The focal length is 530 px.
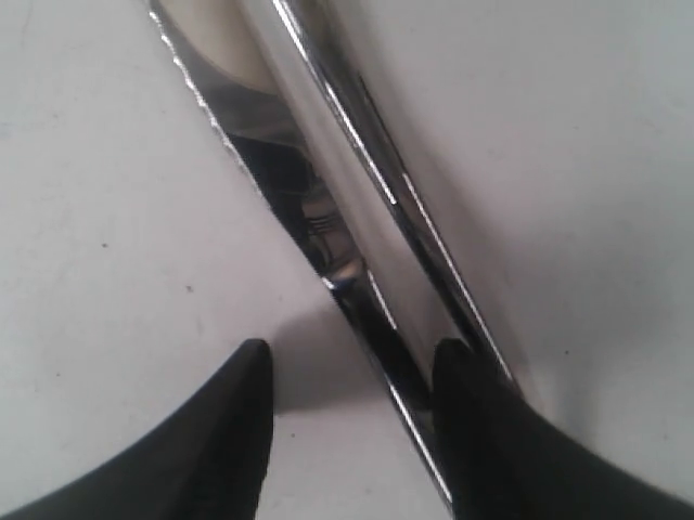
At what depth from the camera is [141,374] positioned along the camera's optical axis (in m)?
0.120

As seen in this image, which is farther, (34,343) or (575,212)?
(575,212)

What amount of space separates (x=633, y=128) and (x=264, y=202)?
0.095 metres

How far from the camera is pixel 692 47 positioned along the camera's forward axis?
138mm

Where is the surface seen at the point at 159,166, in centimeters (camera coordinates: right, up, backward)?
(-4.0, 1.5, -11.6)

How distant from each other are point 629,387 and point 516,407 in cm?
7.7

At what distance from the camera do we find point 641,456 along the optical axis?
0.148m

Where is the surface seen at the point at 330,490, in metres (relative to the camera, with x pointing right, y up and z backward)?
(-0.004, -0.062, -0.132)

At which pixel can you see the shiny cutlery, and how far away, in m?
[326,184], 0.124 m

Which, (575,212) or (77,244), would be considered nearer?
(77,244)

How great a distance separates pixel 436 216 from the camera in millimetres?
130

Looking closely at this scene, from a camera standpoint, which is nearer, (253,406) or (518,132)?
(253,406)

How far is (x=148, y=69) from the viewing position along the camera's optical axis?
114 millimetres

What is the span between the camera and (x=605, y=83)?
0.135 metres

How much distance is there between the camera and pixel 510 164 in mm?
132

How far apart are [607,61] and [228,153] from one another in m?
0.096

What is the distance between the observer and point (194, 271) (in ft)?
0.394

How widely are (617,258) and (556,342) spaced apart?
1.07 inches
